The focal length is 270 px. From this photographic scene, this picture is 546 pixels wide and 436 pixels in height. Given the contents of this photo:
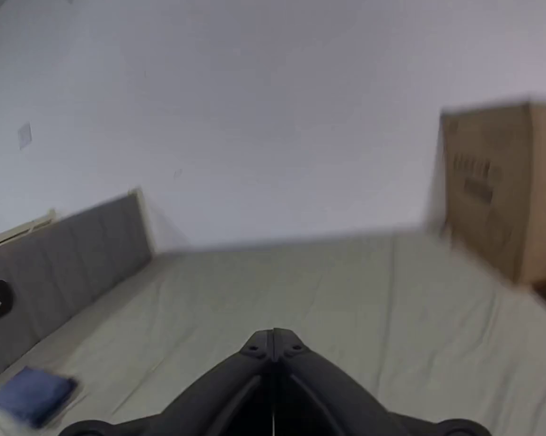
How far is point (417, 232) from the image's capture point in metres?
1.094

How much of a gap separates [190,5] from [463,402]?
1670mm

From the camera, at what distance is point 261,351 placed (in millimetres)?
87

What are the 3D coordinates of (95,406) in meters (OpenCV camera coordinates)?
(-0.354, 0.376, 0.367)

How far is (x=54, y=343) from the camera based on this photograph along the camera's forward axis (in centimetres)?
56.4

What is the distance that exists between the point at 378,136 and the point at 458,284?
2.204 feet

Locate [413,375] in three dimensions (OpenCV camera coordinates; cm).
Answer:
(26.3, 29.3, 39.9)

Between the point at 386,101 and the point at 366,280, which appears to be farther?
the point at 386,101

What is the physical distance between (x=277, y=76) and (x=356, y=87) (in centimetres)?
33.7

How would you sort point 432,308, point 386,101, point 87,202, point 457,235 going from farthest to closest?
point 87,202
point 386,101
point 457,235
point 432,308

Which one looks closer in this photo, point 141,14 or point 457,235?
point 457,235

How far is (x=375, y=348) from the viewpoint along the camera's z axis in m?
0.494

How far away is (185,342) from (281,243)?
713mm

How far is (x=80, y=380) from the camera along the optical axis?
435 millimetres

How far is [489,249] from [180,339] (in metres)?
0.917

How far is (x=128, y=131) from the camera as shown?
121.9 cm

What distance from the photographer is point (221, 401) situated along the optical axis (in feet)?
0.202

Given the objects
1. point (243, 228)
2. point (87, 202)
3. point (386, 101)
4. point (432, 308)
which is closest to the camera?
point (432, 308)

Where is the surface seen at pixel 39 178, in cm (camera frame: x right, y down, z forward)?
(-165.0, -29.0, 140.7)

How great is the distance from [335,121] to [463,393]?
3.361 feet

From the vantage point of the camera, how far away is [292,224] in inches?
47.44

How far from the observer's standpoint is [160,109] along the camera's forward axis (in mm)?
1163

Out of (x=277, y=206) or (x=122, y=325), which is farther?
(x=277, y=206)
